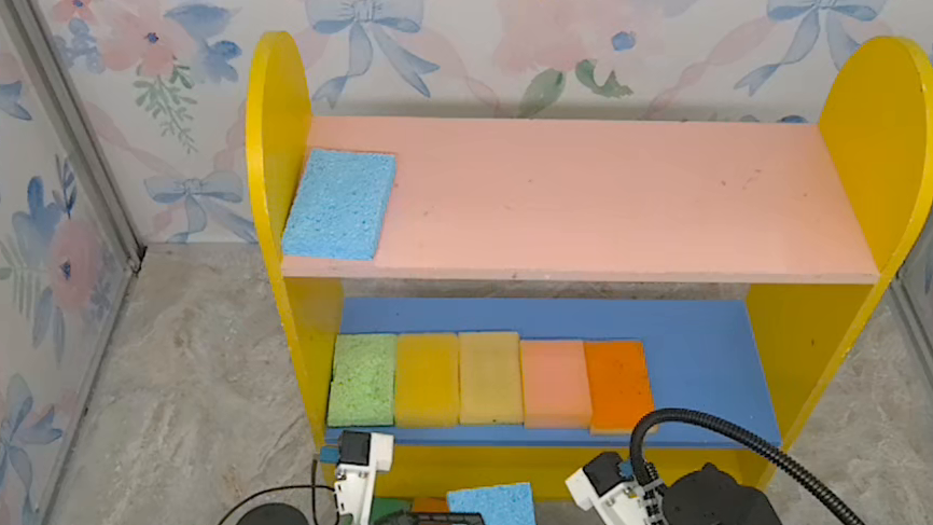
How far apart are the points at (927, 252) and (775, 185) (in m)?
0.65
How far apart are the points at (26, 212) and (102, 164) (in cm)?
16.2
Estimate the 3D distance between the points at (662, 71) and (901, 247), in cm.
50.7
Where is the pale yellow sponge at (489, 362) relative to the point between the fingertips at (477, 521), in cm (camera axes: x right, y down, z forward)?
1.5, -13.6, 16.9
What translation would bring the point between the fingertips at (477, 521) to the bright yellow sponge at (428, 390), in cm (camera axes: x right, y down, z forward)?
-5.2, -10.7, 14.9
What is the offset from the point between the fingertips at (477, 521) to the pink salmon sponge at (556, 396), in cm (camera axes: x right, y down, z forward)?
8.5, -10.2, 13.5
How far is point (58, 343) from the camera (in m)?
1.08
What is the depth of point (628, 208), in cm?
69.8
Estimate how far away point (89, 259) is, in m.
1.16
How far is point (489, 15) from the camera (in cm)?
98.6
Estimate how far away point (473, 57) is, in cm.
103.0
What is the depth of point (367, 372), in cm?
89.0
